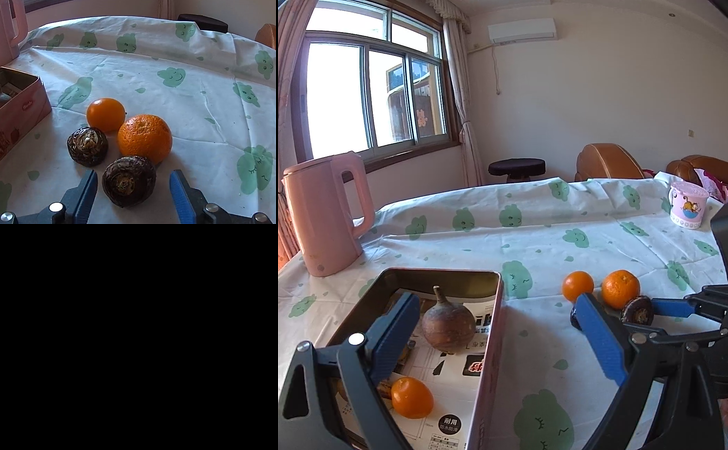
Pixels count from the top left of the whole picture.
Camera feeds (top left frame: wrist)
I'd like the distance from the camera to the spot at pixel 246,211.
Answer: Approx. 10.7 cm.
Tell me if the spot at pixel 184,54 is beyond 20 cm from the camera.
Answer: Yes.
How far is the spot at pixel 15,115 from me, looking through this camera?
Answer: Approx. 15.6 cm.
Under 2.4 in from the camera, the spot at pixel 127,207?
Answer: No.
